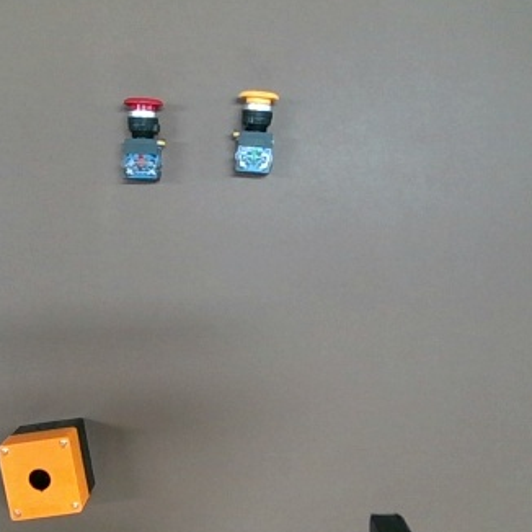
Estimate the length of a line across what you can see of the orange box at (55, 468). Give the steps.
True size ≈ 8.4 cm
Opposite edges: (2, 478), (89, 463)
Size in pixels = √((89 − 2)² + (478 − 463)²) = 88 px
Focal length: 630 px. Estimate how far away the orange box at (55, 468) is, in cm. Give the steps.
Distance = focal length × true size / size in pixels = 630 × 8.4 / 88 = 60.1 cm
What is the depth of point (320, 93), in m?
0.623
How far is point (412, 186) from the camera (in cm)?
63.3
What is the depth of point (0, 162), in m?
0.635
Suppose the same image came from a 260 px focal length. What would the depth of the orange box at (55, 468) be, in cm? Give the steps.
Distance = focal length × true size / size in pixels = 260 × 8.4 / 88 = 24.8 cm
